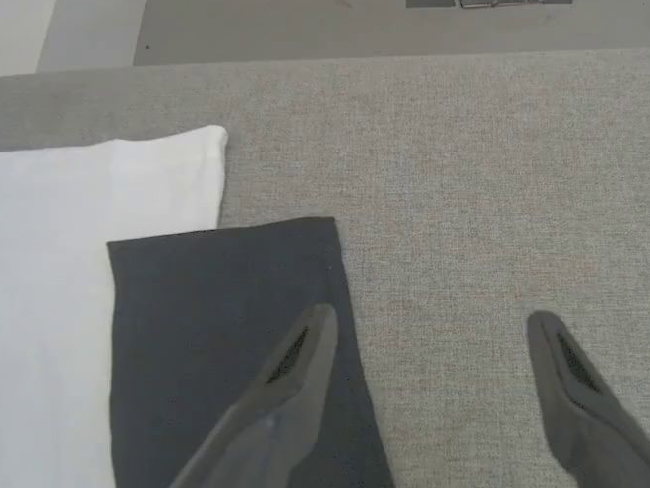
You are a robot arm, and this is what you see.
Question: Tell me the distance from the viewpoint to the point at x=278, y=255. Measure in metres.
Answer: 0.236m

Question: I want the depth gap: how far behind the point at x=609, y=423 is the point at x=52, y=215? Measure in metres.
Answer: 0.202m

Question: For this image, determine the depth of the point at x=100, y=152. Measure in metres.
Answer: 0.286m

Question: Tell me how far it is between the point at x=100, y=152 and the point at x=537, y=201. Measure in metres.
Answer: 0.231m

Question: What distance is there between the point at x=278, y=255 and the point at x=52, y=215? Measure in metres.
Answer: 0.123m

Question: dist the point at x=473, y=102 to the point at x=609, y=423? Measure in metres.
Answer: 0.216m

Question: What depth would a depth sensor at the camera report for the point at x=473, y=102? Measure in metres.
Answer: 0.256m

